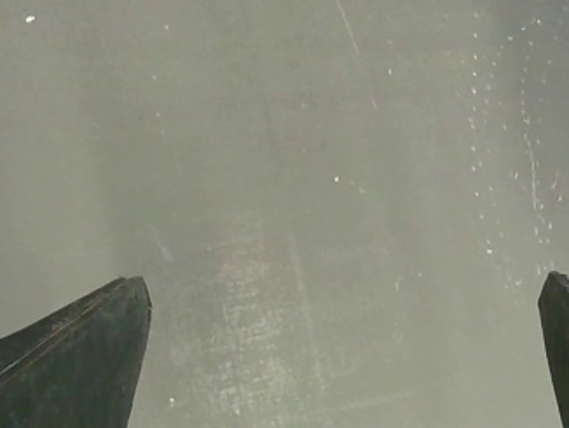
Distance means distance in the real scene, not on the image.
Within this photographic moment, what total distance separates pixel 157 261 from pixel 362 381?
12.4cm

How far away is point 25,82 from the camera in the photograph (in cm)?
31.2

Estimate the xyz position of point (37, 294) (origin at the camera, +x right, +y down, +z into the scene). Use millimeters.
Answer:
(-105, 34, 300)

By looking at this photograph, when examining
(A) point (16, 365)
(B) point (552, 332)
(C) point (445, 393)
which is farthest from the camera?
(C) point (445, 393)

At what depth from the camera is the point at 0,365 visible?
98 mm

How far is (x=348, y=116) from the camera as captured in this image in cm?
38.1

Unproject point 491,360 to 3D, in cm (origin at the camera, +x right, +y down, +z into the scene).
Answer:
(12.2, 8.7, 39.5)

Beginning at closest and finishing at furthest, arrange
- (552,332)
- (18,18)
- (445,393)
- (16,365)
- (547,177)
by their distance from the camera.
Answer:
(16,365)
(552,332)
(18,18)
(445,393)
(547,177)

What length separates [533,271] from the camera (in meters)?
0.420

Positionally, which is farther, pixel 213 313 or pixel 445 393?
pixel 445 393

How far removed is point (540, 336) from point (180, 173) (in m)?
0.243

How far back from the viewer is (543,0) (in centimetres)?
46.7

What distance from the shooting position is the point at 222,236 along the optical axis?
1.113ft

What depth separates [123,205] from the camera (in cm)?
32.2

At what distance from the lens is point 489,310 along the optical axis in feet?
1.316

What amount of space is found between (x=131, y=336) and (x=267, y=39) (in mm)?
256

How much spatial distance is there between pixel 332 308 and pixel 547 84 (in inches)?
8.99

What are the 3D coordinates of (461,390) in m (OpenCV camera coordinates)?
(0.101, 0.100, 0.383)

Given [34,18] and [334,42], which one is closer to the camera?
[34,18]

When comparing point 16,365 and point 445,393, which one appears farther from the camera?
point 445,393

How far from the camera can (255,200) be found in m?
0.350

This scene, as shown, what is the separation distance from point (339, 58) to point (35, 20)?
159 millimetres

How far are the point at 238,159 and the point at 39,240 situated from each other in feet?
0.335
